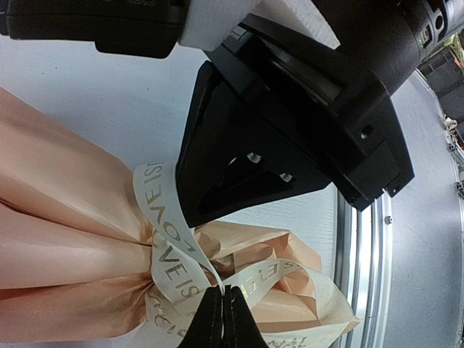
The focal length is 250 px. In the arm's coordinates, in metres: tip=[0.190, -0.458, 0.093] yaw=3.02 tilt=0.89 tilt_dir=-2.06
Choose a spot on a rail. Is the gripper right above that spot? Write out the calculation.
Rail: pixel (355, 239)
Going straight down, the gripper lands at: (180, 279)
Offset right in the picture ≈ 0.187 m
Offset up in the picture ≈ 0.029 m
Picture right, in the arm's axes = (cos(yaw), sin(yaw)) = (cos(3.02), sin(3.02)) = (-0.993, 0.121)
Picture up, in the arm's axes = (-sin(yaw), cos(yaw)) = (-0.121, -0.993)
Move = offset right × picture right + offset up × picture up = 0.187 × (-0.993, 0.121) + 0.029 × (-0.121, -0.993) = (-0.189, -0.006) m
Target = tip + move = (0.190, -0.458) + (-0.189, -0.006) = (0.001, -0.464) m
Distance to move = √((-0.189)² + (-0.006)²) = 0.189 m
Lined up (within 0.02 m)? 0.189 ≥ 0.02, so no
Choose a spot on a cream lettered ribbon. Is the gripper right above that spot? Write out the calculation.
Cream lettered ribbon: pixel (165, 217)
Going straight down, the gripper lands at: (180, 279)
Offset right in the picture ≈ -0.024 m
Offset up in the picture ≈ 0.033 m
Picture right, in the arm's axes = (cos(yaw), sin(yaw)) = (cos(3.02), sin(3.02)) = (-0.993, 0.121)
Picture up, in the arm's axes = (-sin(yaw), cos(yaw)) = (-0.121, -0.993)
Move = offset right × picture right + offset up × picture up = -0.024 × (-0.993, 0.121) + 0.033 × (-0.121, -0.993) = (0.020, -0.036) m
Target = tip + move = (0.190, -0.458) + (0.020, -0.036) = (0.210, -0.494) m
Distance to move = √(0.020² + (-0.036)²) = 0.041 m
Lined up (within 0.02 m)? 0.041 ≥ 0.02, so no
